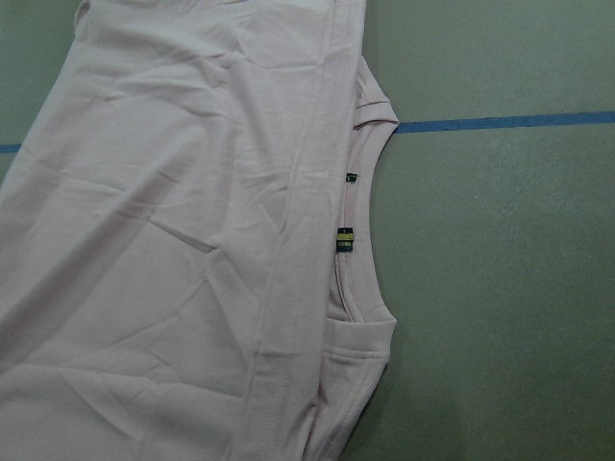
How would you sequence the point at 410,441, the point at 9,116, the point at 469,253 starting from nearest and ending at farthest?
the point at 410,441, the point at 469,253, the point at 9,116

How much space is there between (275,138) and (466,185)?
0.486 ft

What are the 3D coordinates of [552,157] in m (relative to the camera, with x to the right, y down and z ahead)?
(0.162, -0.048, 0.296)

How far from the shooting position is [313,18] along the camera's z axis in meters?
0.415

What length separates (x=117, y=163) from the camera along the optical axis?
37.3cm

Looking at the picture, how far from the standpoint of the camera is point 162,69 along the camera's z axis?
42.1 centimetres

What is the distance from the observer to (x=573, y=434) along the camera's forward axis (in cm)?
22.0

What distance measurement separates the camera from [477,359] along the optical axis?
0.804 ft

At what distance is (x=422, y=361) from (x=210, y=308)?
13.6 centimetres

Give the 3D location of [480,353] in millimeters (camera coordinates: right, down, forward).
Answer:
(95, 69, 246)

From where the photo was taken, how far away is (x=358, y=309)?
0.272 m

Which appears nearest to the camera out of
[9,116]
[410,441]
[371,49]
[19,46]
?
[410,441]

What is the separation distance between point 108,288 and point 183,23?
11.25 inches

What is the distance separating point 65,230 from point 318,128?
213mm

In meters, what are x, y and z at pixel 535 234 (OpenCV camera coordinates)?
(0.139, 0.004, 0.273)

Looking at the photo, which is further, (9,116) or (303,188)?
(9,116)

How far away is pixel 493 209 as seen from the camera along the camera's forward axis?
28.6cm

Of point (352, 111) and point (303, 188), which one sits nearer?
point (303, 188)

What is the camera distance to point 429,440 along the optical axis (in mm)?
231

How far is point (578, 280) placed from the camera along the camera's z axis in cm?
25.5

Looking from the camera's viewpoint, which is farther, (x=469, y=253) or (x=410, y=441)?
(x=469, y=253)

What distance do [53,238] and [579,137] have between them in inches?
15.39

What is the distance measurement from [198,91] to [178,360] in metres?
0.237
